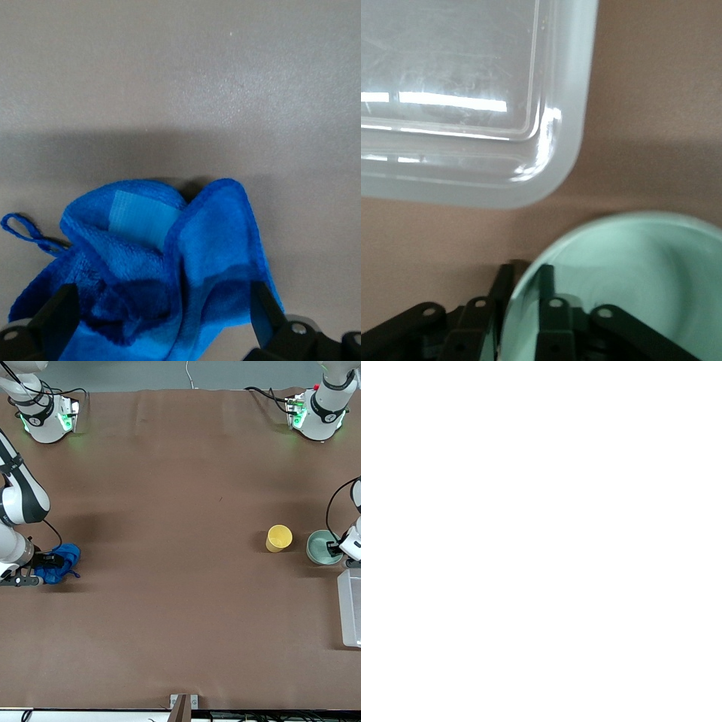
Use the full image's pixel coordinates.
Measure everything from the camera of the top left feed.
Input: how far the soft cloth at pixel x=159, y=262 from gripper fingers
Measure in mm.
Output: About 31 mm.
